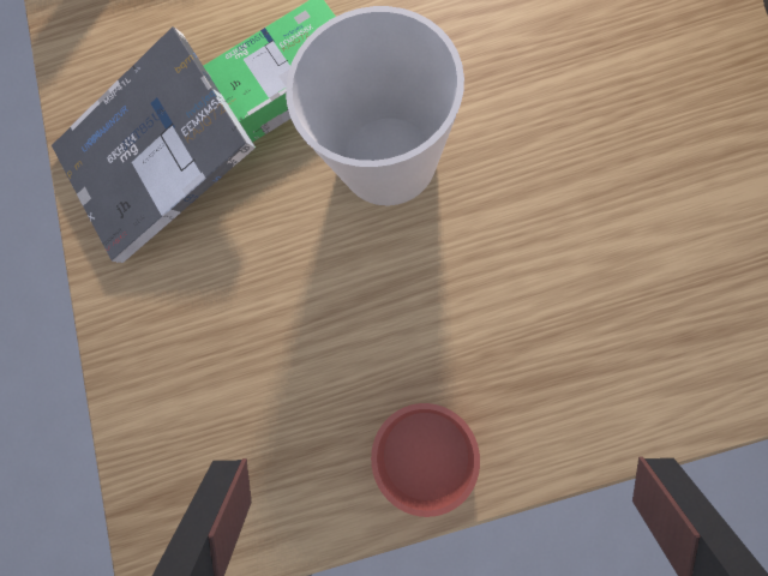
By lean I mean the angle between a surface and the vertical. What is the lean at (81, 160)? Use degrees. 75
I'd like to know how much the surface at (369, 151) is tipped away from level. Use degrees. 0
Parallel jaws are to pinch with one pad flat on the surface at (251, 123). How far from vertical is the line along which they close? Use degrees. 89
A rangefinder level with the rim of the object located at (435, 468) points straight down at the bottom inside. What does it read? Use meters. 0.016
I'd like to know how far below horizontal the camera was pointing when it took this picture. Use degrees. 76
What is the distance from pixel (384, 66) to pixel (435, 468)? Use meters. 0.209
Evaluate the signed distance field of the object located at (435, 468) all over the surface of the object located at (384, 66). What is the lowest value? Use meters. 0.108
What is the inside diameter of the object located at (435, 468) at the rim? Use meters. 0.047
